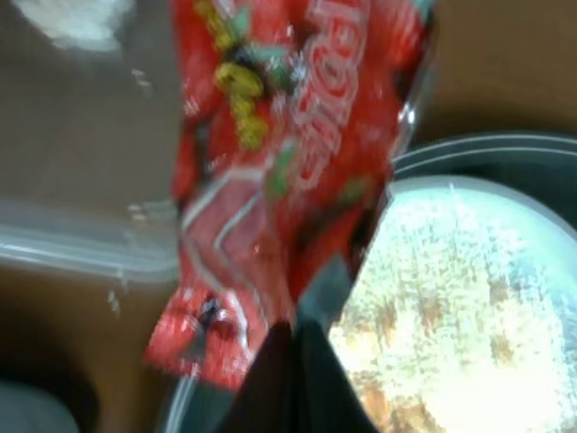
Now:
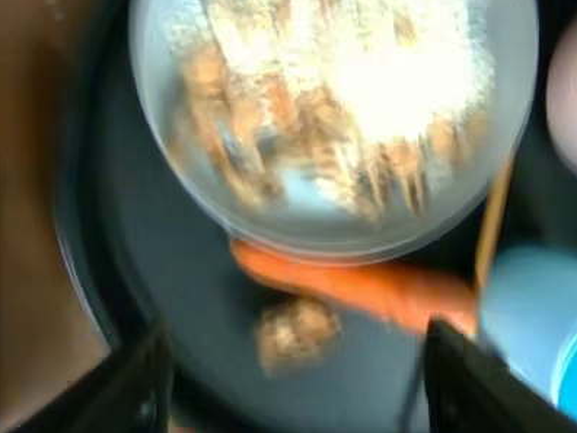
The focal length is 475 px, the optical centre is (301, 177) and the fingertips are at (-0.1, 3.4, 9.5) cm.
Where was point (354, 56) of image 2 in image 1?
[451, 370]
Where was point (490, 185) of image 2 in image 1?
out of view
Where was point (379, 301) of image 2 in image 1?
out of view
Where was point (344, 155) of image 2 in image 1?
out of view
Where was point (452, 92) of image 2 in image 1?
[546, 409]
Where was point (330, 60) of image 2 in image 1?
[428, 372]
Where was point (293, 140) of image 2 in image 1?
out of view
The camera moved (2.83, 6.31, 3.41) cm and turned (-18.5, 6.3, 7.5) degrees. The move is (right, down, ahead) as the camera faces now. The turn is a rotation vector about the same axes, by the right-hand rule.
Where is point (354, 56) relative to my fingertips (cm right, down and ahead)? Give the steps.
In image 1: (451, 370)
Lens distortion: small
With the camera's turn undone = (451, 370) rotated by (18.5, -6.3, -7.5) degrees = (399, 189)
Disparity in y = 189 - 56 = 133 px
Pixels from centre = 189 - 177 = 12 px
Depth = (focal length * move down - pixels from centre * move ahead) / disparity = (475 * 6.31 - 12 * 3.41) / 133 = (2997.25 - 40.92) / 133 = 2956.33 / 133 = 22.2 cm
Right of the camera = (x - centre x) * depth / focal length = (354 - 301) * 22.2 / 475 = 2.5 cm
Down from the camera = (y - centre y) * depth / focal length = (56 - 177) * 22.2 / 475 = -5.7 cm
Offset = (right, down, depth) - fingertips = (2.5, -5.7, 22.2) - (-0.1, 3.4, 9.5) = (2.6, -9.1, 12.7) cm
Between the fingers? no
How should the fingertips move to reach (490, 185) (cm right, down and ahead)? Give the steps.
In image 1: out of view, so can't triangulate
Depth by eye ~ 25.5 cm
Right of the camera = (x - centre x) * depth / focal length = (490 - 301) * 25.5 / 475 = 10.1 cm
Down from the camera = (y - centre y) * depth / focal length = (185 - 177) * 25.5 / 475 = 0.4 cm
Offset = (right, down, depth) - fingertips = (10.1, 0.4, 25.5) - (-0.1, 3.4, 9.5) = (10.2, -3.0, 16.0) cm
Between the fingers? no
